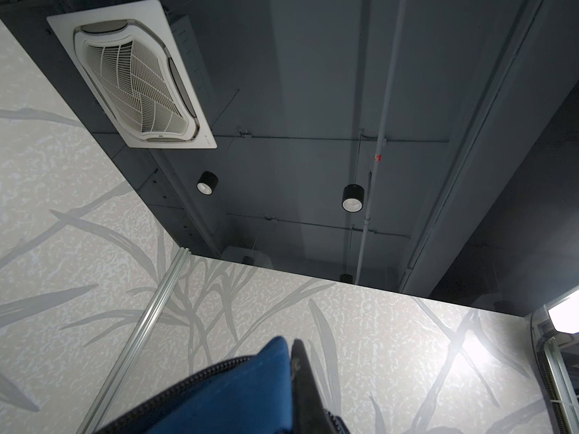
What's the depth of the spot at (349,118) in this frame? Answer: 2.47 m.
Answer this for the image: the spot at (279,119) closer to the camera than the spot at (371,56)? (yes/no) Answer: No.
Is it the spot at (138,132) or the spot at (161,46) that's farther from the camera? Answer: The spot at (138,132).
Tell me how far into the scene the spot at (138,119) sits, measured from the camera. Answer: 2.00 m.
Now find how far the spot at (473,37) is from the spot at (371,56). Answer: 0.70 m.
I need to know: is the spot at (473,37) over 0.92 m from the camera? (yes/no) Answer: Yes.
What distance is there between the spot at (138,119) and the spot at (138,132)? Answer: 0.13 m.
